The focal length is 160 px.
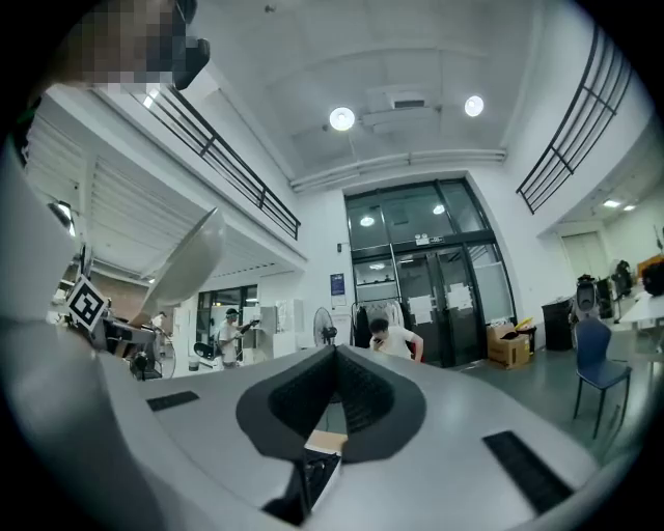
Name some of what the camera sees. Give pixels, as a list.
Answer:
- pan (186,258)

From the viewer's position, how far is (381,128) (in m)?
3.174

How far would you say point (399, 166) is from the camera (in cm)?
393.4

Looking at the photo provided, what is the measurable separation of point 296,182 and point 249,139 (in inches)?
68.44

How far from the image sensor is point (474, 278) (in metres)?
2.922

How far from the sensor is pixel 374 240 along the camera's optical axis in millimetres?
3920

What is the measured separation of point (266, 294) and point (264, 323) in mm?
927

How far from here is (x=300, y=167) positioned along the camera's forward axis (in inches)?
181.29

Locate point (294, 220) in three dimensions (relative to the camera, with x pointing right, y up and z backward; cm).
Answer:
(-114.2, 128.0, -407.8)

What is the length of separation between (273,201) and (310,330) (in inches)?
119.63

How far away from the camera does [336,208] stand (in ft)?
13.644

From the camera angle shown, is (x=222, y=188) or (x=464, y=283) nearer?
(x=222, y=188)

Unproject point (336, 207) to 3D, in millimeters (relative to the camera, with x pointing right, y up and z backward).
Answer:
(19, 1647, -4165)

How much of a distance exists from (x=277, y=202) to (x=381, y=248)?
2.691m

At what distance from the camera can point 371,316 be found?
10.222 ft

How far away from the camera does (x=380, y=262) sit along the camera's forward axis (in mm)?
3699

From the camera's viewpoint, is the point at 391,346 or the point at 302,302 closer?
the point at 391,346
